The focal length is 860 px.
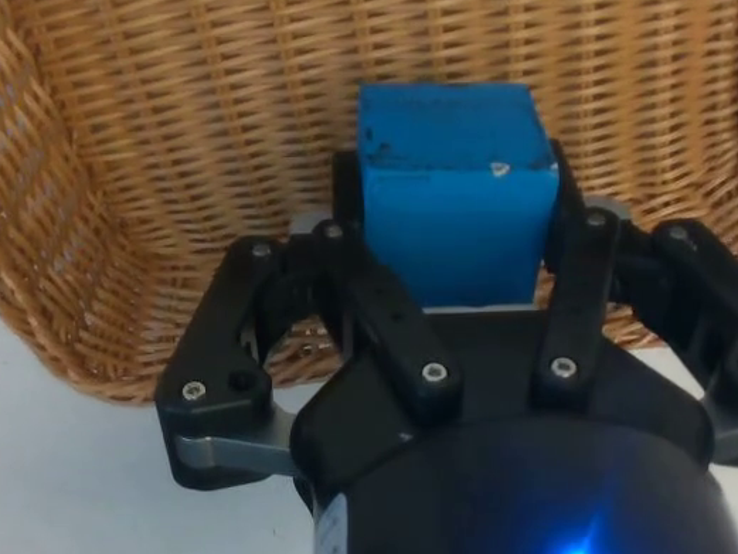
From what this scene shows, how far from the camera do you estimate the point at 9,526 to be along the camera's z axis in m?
0.48

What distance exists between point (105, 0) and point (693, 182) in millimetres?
221

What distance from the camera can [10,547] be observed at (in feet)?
1.63

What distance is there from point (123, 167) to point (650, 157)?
19.6cm

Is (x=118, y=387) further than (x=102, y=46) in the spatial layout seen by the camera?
Yes

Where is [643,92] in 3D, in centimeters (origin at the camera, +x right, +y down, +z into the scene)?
(9.6, -6.5, 31.0)

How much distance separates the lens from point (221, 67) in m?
0.30

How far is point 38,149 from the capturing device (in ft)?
0.99

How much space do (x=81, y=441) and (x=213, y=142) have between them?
0.20 meters

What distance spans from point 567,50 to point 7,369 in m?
0.29

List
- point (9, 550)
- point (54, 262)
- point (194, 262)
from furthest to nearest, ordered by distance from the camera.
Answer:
point (9, 550), point (194, 262), point (54, 262)

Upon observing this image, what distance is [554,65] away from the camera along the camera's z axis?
0.991ft

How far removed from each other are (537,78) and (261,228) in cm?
11.8

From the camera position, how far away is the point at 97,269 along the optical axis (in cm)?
33.3

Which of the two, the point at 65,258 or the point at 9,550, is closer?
the point at 65,258

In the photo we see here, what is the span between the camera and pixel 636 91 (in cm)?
30.9

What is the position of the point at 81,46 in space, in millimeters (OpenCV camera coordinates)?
(-97, -78, 292)

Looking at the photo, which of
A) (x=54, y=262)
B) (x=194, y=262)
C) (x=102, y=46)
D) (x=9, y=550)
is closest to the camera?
(x=102, y=46)

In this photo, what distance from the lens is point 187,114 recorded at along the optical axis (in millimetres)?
308

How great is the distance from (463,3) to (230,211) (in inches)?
4.58

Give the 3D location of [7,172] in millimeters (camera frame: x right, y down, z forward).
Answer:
(-122, -35, 291)

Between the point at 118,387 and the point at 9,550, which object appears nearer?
the point at 118,387

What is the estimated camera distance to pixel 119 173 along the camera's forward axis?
322mm
